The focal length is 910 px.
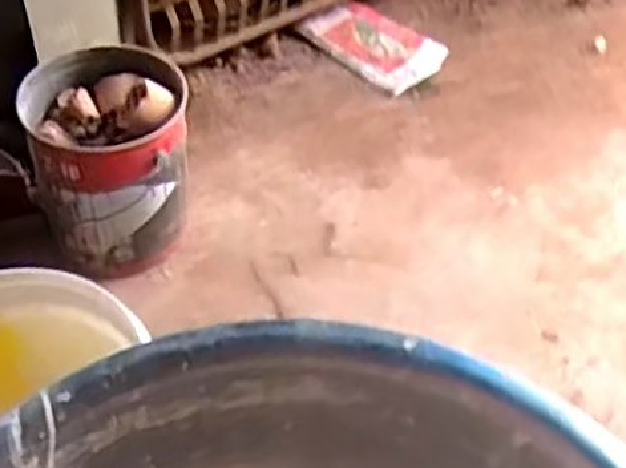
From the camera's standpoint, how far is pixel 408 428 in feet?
2.274

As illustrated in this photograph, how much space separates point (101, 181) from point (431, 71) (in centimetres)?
93.3

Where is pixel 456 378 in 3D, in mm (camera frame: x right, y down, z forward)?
(100, 101, 645)

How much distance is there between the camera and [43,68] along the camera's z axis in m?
1.719

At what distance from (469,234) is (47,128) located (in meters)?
0.836

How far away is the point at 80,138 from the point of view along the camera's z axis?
166.0 centimetres

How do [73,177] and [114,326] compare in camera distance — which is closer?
[114,326]

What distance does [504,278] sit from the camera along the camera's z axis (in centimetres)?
175.5

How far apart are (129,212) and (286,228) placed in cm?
31.9

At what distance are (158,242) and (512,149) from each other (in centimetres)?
77.9

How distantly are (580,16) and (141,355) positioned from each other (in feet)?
6.170

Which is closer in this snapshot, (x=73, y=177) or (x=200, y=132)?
(x=73, y=177)

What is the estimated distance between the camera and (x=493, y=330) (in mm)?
1671

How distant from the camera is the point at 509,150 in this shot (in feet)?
6.482

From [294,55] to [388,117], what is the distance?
1.043 ft

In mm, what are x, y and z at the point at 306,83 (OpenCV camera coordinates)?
(-16, -350, 2120)

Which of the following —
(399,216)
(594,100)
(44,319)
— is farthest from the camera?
(594,100)

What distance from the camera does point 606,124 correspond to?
201.2cm

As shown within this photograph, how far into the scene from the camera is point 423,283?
5.751ft

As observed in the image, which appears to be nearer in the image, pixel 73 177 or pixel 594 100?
pixel 73 177

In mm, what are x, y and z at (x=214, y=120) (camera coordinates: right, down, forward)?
(-231, -267, 2132)

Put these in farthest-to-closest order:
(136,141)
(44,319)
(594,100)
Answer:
1. (594,100)
2. (136,141)
3. (44,319)

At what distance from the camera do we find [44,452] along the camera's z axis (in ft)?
2.000
